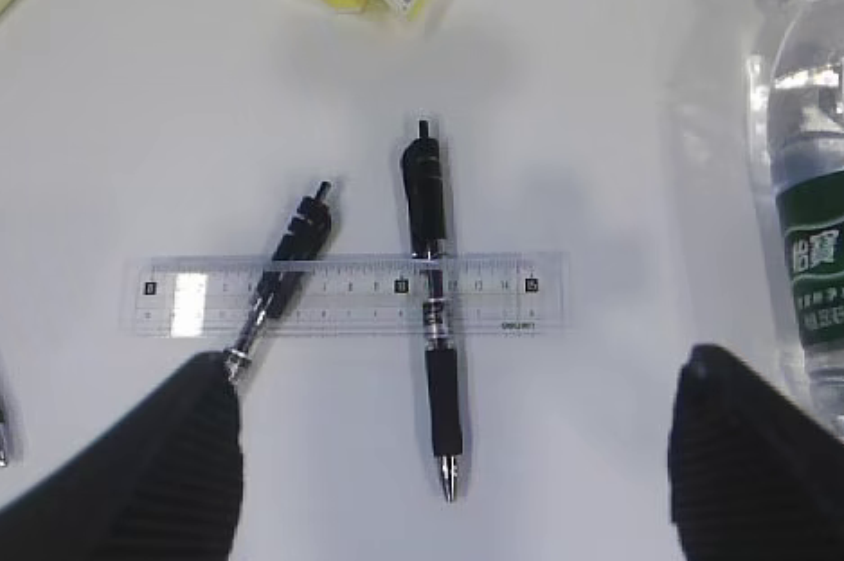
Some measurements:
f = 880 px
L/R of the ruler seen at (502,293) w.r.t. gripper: Right
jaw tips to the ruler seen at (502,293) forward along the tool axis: 192 mm
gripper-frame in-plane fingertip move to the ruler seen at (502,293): 24 mm to the right, 104 mm down
